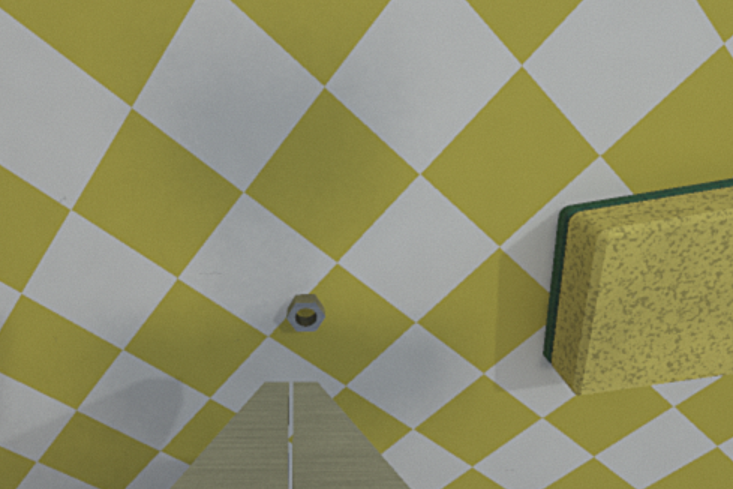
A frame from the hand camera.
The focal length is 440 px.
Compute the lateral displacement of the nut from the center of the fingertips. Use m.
0.006 right

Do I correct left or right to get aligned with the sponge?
right

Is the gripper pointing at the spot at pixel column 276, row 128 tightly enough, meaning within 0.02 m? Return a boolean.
False

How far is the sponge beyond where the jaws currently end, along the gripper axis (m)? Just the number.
0.033

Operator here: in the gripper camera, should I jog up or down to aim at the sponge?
up

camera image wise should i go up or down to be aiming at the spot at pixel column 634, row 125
up

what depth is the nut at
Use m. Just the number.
0.171

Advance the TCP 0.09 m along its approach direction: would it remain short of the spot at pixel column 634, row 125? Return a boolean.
False

